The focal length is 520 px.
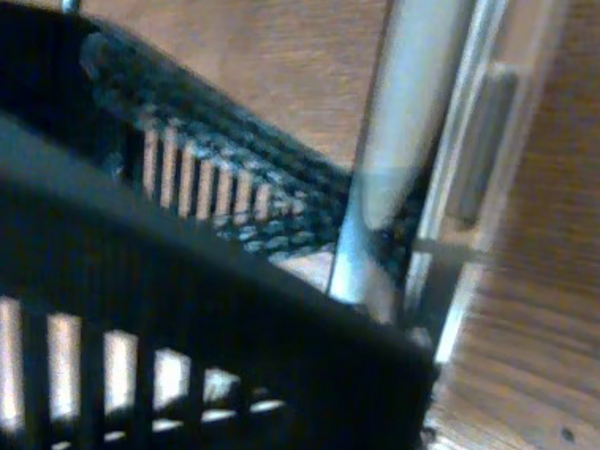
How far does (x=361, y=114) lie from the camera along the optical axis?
0.535ft

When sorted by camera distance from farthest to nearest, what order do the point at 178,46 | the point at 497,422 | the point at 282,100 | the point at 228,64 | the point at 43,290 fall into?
the point at 178,46 → the point at 228,64 → the point at 282,100 → the point at 497,422 → the point at 43,290

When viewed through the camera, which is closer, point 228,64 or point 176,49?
point 228,64

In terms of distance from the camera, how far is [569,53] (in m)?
0.117

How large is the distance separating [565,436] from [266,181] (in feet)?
0.314

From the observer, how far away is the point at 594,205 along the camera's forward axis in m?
0.113

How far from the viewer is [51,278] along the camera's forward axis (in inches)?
1.64

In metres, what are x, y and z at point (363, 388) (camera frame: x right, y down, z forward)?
(0.006, 0.016, 0.051)

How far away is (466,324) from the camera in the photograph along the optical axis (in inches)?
5.42

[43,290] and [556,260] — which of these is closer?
[43,290]

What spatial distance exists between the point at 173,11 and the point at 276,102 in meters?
0.087

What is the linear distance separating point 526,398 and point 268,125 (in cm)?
9.4

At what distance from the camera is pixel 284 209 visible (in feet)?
0.409

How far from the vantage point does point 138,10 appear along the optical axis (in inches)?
10.46

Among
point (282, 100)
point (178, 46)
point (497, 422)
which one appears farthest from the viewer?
point (178, 46)

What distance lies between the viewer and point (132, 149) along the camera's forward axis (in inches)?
4.91

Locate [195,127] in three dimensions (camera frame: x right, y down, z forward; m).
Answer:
(-0.023, -0.022, 0.120)

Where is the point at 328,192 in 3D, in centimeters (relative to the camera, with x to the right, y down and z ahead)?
(0.7, -0.8, 12.3)

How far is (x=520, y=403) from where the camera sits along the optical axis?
0.416 feet

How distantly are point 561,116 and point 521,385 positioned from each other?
6.8 centimetres

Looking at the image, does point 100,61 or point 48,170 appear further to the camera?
point 100,61

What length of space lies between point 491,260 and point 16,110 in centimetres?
11.4

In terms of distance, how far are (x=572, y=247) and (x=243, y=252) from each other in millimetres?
98
